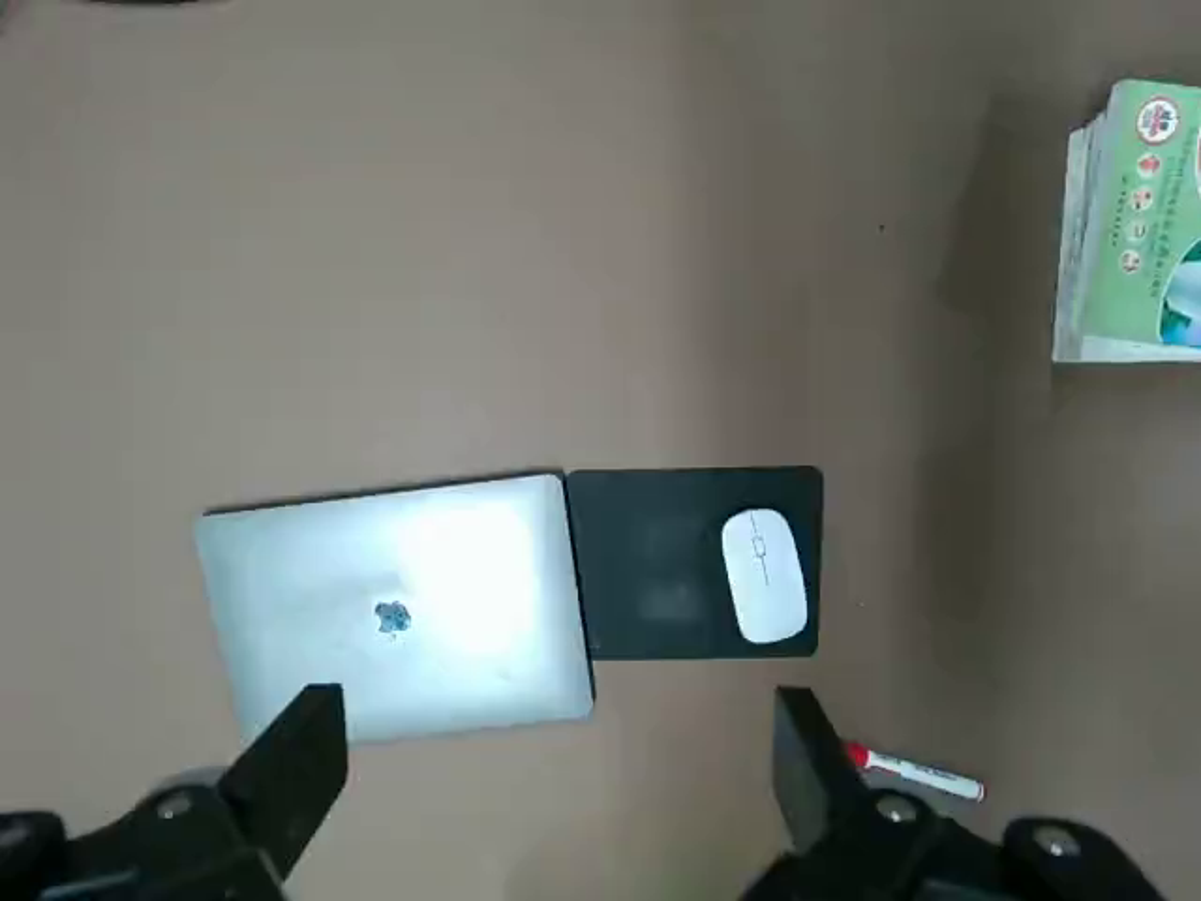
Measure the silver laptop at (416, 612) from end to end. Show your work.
Physical size ≈ 30.3 cm
Endpoints: (219, 636), (577, 594)
Size in pixels = √((577 - 219)² + (636 - 594)²) = 360 px
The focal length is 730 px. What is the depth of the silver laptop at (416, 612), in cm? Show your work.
Depth = focal length · physical size / size in pixels = 730 · 30.3 / 360 = 61.4 cm
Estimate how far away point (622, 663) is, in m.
0.619
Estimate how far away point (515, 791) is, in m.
0.640
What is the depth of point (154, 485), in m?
0.595
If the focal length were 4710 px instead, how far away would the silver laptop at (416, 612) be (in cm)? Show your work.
Depth = focal length · physical size / size in pixels = 4710 · 30.3 / 360 = 396.4 cm
